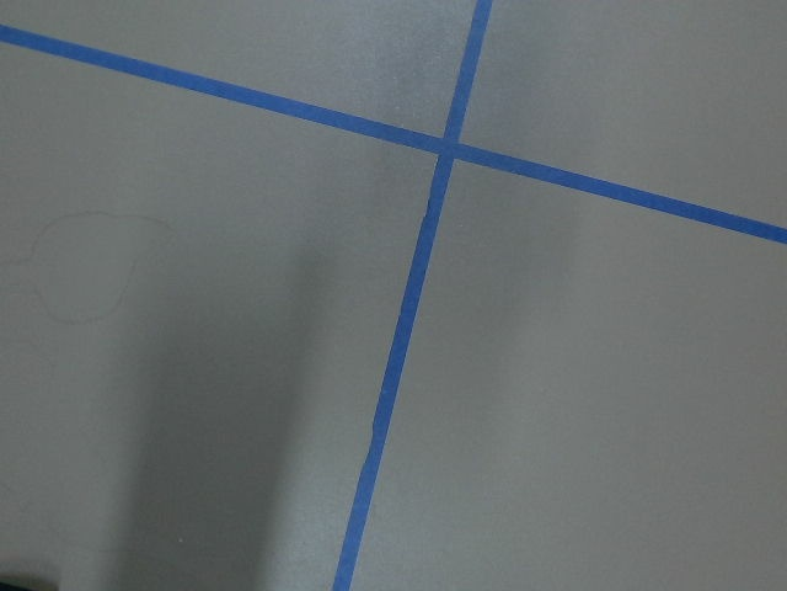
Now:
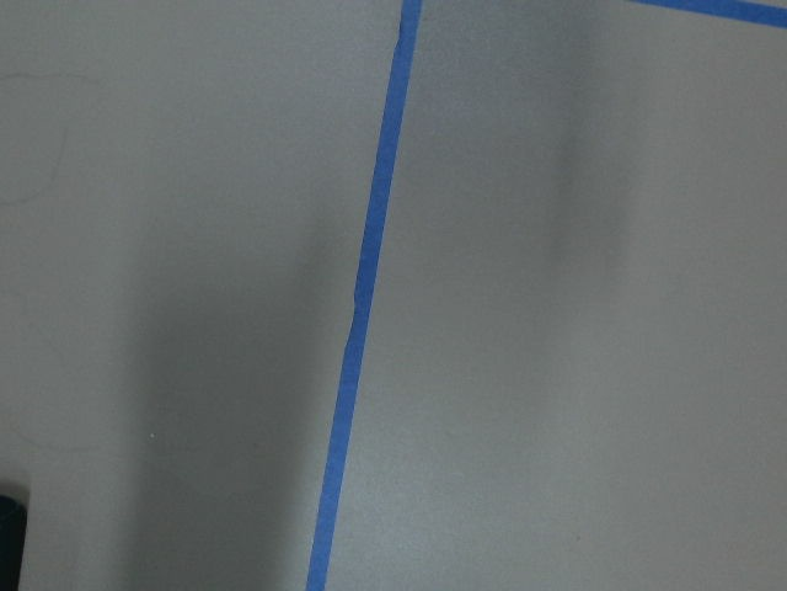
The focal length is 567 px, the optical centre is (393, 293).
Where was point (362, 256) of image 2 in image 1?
[381, 391]
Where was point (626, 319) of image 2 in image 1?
[600, 460]
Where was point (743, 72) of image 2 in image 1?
[700, 263]
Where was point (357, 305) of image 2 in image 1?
[374, 433]
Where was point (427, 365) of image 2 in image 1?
[430, 489]
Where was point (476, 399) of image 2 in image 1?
[471, 523]
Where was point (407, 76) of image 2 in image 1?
[431, 244]
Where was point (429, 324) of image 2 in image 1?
[435, 454]
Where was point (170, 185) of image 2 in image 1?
[221, 317]
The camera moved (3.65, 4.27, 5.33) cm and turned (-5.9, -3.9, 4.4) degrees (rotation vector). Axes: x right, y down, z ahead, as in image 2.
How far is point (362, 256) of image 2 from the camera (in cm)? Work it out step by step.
Same point in image 1: (381, 391)
Lens distortion: small
Corrected for the turn = (381, 391) rotated by (5.9, 3.9, -4.4) degrees = (425, 331)
Disparity in y = 331 − 256 = 75 px
Pixels from centre = 331 − 293 = 38 px
Depth = (focal length × move down − pixels from centre × move ahead) / disparity = (567 × 4.27 − 38 × 5.33) / 75 = (2421.09 − 202.54) / 75 = 2218.55 / 75 = 29.6 cm
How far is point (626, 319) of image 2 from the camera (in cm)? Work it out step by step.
Same point in image 1: (600, 460)
Lens distortion: small
Corrected for the turn = (600, 460) rotated by (5.9, 3.9, -4.4) degrees = (650, 384)
Disparity in y = 384 − 319 = 65 px
Pixels from centre = 384 − 293 = 91 px
Depth = (focal length × move down − pixels from centre × move ahead) / disparity = (567 × 4.27 − 91 × 5.33) / 65 = (2421.09 − 485.03) / 65 = 1936.06 / 65 = 29.8 cm
